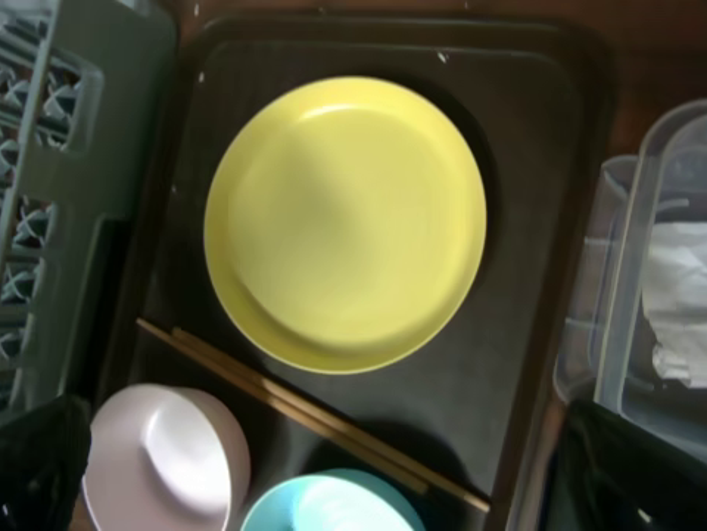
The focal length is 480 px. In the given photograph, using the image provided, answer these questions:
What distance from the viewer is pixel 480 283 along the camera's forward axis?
29.0 centimetres

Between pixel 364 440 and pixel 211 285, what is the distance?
153mm

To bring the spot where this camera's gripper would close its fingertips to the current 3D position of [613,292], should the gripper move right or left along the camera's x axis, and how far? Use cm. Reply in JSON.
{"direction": "right", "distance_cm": 10.2}

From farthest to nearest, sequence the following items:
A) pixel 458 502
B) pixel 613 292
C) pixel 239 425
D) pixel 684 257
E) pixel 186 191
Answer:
pixel 186 191 → pixel 239 425 → pixel 458 502 → pixel 684 257 → pixel 613 292

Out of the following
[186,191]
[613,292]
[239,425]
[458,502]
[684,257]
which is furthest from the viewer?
[186,191]

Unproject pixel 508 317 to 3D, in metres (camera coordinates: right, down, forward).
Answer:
(0.089, 0.030, 0.284)

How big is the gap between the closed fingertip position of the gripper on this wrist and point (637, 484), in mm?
54

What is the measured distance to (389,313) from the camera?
0.992ft

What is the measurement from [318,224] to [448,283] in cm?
9.4

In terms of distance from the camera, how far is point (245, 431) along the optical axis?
0.330 metres

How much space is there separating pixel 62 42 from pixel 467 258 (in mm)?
286

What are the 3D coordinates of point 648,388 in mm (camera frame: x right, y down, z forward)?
(151, 63, 256)

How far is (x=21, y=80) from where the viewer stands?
0.397 metres

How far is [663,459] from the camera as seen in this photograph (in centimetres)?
7.2

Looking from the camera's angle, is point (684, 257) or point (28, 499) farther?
point (684, 257)

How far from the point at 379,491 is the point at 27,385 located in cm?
25.4

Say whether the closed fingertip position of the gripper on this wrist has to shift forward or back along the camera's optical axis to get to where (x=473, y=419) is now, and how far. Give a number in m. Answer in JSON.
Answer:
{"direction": "forward", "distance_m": 0.191}

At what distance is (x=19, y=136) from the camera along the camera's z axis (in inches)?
11.13

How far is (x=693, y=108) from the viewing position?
0.177 metres

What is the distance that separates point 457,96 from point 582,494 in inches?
10.18

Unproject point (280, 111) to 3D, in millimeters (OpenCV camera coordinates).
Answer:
(-50, -105, 323)

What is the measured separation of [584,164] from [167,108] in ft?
0.986

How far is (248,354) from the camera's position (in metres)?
0.333

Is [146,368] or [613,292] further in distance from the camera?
[146,368]

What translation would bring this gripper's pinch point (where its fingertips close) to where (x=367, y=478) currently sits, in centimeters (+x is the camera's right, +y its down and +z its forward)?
(1.5, 9.5, 19.7)

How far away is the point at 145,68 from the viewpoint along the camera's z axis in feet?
1.151

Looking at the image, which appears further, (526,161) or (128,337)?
(128,337)
